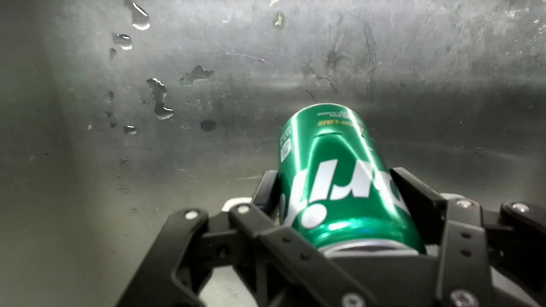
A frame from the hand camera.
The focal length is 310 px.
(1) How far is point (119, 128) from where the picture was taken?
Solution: 25.4 centimeters
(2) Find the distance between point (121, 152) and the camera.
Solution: 26.2 centimeters
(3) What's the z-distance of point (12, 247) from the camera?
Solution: 19.2 centimeters
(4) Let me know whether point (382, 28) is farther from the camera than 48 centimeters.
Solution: no
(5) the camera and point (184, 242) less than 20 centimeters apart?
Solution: yes
